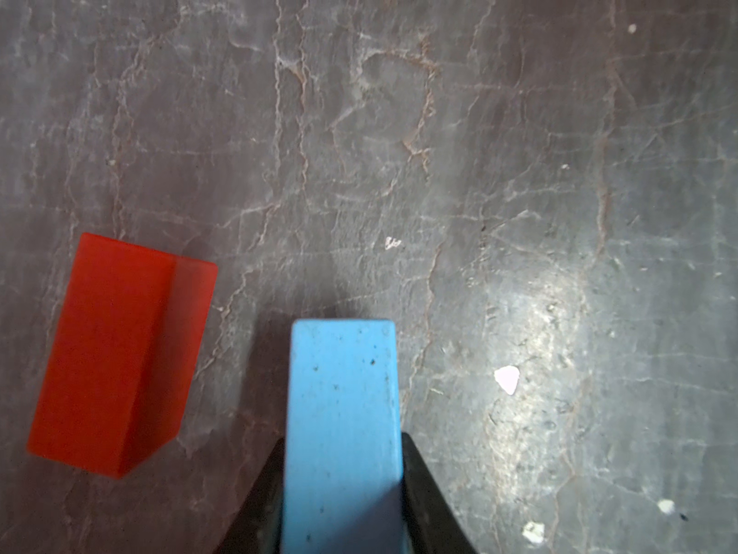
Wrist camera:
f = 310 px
pixel (155, 427) vs pixel (682, 481) closest: pixel (155, 427)
pixel (194, 337) depth: 10.2 centimeters
pixel (532, 297) depth value: 11.5 centimeters
pixel (194, 337) distance from pixel (155, 427): 2.7 centimeters
est. distance pixel (450, 348) to pixel (682, 481): 8.6 centimeters
distance camera to pixel (187, 470): 10.7 centimeters
